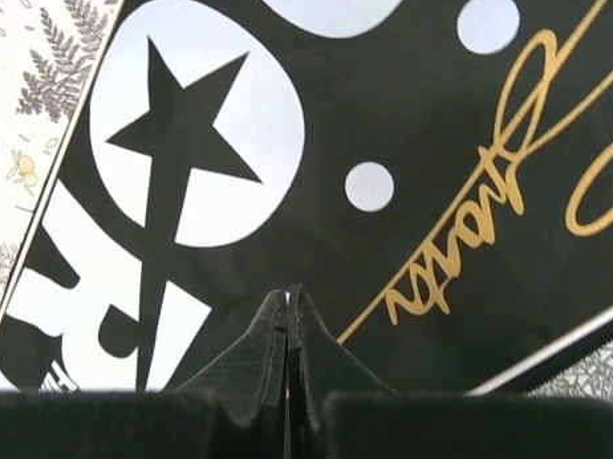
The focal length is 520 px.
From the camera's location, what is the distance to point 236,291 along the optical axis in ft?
0.747

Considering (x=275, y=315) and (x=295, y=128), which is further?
(x=295, y=128)

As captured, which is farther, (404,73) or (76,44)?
(76,44)

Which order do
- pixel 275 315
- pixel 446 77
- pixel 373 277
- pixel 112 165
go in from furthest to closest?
pixel 112 165, pixel 373 277, pixel 446 77, pixel 275 315

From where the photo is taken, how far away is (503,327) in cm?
19.2

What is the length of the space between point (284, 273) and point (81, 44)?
0.149 metres

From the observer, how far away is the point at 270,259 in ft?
0.720

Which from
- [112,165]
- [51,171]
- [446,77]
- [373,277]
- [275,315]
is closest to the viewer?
[275,315]

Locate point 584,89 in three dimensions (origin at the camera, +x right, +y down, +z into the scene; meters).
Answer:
(0.091, -0.046, 0.172)

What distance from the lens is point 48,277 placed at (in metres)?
0.254

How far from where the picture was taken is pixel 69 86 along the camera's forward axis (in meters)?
0.255

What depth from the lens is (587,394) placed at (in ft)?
0.705

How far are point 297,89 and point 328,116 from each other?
0.052 feet

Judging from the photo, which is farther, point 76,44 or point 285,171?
point 76,44

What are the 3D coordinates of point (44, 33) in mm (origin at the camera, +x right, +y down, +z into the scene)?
(-129, -96, 252)

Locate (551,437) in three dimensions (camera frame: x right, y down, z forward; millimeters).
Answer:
(15, 13, 32)

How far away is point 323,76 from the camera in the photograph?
0.199 metres

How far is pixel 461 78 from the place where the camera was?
18.4 cm

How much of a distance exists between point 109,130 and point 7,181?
3.63 inches

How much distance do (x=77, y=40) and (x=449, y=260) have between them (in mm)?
200

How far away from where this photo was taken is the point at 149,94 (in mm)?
219

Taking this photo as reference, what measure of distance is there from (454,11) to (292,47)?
60 mm

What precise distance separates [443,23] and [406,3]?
0.049ft
